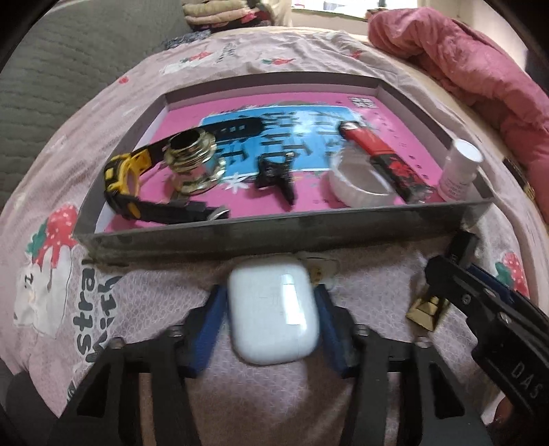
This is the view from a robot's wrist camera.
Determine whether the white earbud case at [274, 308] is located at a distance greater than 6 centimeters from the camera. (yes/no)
Yes
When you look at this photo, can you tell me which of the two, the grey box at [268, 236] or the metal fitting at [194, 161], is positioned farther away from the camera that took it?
metal fitting
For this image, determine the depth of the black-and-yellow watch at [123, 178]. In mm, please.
111
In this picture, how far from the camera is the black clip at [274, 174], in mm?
125
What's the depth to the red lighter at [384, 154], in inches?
4.3
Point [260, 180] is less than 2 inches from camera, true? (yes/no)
No
